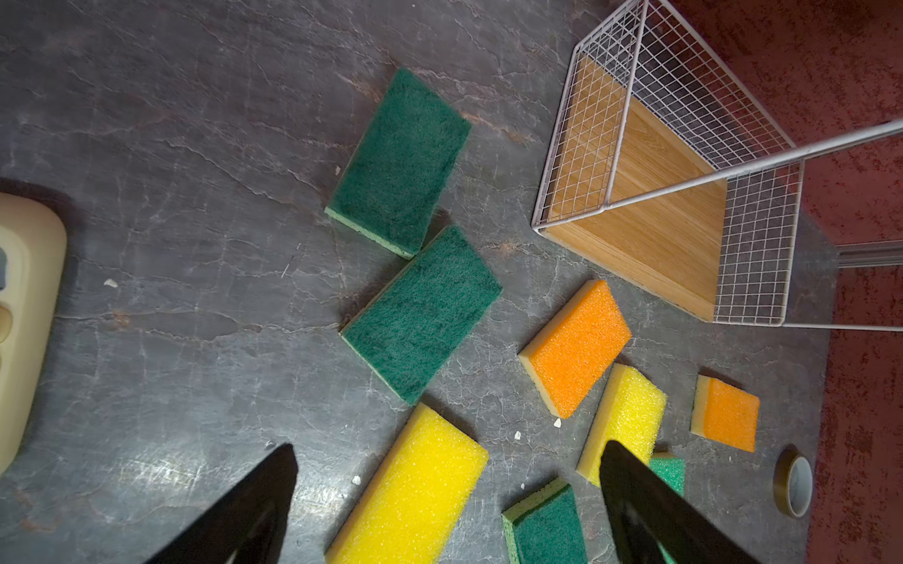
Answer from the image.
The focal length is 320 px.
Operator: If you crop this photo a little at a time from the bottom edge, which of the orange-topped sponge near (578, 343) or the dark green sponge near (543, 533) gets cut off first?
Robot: the dark green sponge
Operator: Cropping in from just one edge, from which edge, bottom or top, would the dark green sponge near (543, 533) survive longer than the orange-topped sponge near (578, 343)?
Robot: top
